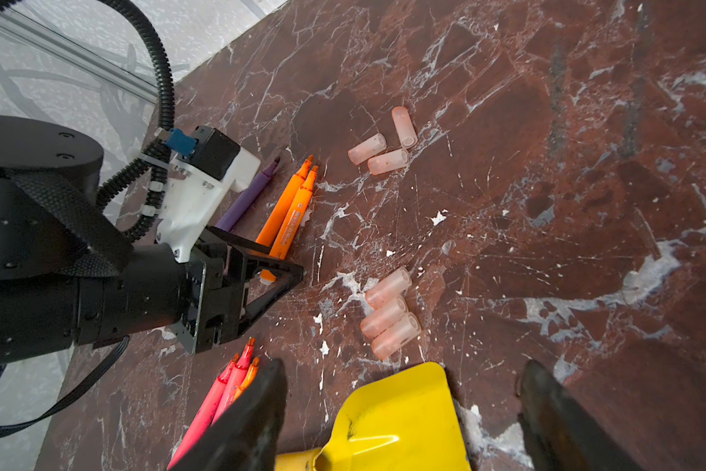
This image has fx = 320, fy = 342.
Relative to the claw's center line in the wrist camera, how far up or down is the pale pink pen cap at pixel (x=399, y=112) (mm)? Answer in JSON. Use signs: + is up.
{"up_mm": 13}
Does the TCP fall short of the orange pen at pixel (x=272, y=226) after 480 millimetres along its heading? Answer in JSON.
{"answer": false}
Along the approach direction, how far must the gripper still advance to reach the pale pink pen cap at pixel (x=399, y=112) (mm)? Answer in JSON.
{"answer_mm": 234}
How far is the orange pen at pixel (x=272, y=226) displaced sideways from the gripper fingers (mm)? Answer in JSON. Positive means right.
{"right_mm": -132}
